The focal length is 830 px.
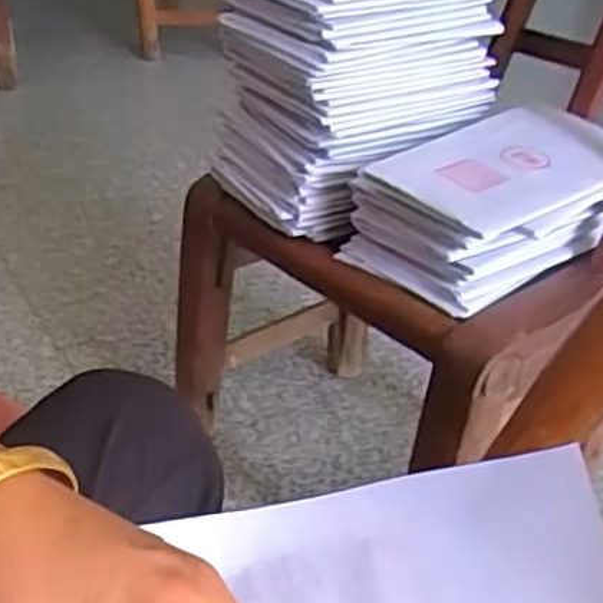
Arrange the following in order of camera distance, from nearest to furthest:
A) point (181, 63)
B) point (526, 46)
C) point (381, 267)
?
point (381, 267), point (526, 46), point (181, 63)

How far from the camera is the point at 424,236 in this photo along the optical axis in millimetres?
664

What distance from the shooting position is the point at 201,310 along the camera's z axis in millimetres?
866

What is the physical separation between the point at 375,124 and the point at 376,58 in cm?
5.2

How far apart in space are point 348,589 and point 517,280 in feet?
1.15

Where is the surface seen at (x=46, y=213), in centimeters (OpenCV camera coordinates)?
(-45.2, -15.8, 144.6)

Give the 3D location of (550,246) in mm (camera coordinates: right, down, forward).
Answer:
(202, -43, 720)

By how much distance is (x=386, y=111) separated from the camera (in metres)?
0.73

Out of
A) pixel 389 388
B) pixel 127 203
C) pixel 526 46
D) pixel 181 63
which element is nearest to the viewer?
pixel 526 46

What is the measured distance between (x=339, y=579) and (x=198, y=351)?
0.47 metres

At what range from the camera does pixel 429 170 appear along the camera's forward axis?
2.257ft

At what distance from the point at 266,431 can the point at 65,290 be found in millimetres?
458

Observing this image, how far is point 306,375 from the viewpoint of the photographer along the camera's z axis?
1.09 m

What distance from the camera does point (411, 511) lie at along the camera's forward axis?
0.45m

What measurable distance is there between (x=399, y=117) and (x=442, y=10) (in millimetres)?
96

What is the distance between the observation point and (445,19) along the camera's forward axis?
753mm

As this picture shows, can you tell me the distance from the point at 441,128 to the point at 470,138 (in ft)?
0.11

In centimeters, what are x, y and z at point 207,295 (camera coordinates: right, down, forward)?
(-9.8, -0.6, 85.9)

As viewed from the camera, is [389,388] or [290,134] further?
[389,388]

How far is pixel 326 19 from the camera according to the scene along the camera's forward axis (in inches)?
26.00

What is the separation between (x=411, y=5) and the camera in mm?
723

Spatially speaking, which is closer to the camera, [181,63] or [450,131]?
[450,131]

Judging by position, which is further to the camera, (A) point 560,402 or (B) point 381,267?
(B) point 381,267
